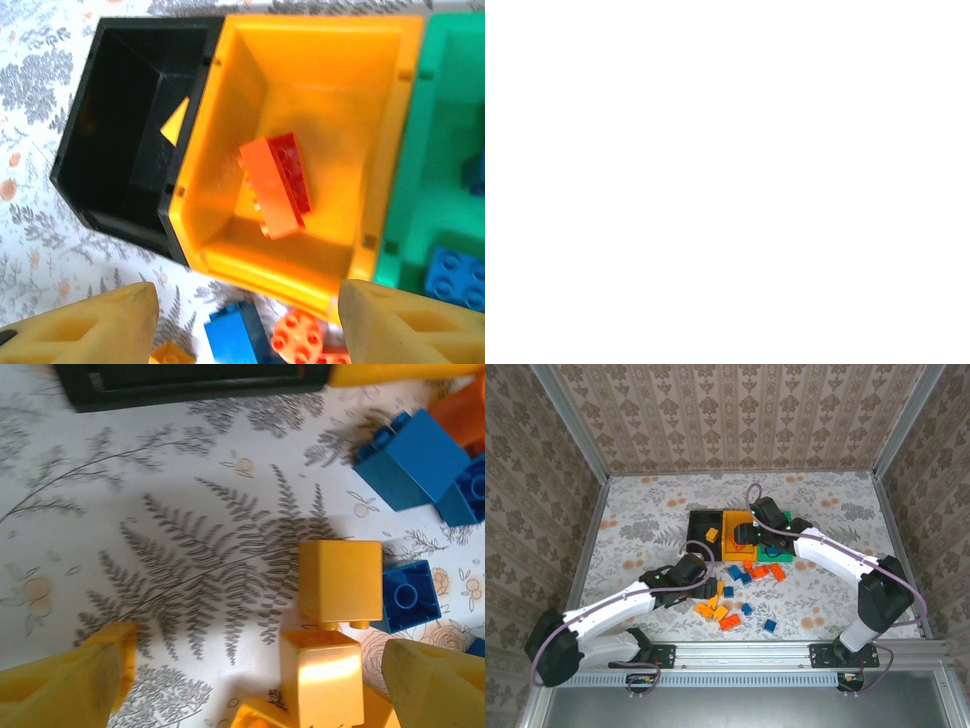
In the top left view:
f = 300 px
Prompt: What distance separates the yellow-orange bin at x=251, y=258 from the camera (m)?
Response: 0.211 metres or so.

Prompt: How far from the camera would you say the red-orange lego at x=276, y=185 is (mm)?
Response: Estimated at 187 millimetres.

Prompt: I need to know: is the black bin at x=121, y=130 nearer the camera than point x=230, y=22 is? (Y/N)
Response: N

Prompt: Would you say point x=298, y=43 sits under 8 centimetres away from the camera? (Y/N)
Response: N

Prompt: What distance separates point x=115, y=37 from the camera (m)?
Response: That's 0.245 metres.

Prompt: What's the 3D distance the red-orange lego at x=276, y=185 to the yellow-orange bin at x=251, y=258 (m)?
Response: 0.059 metres

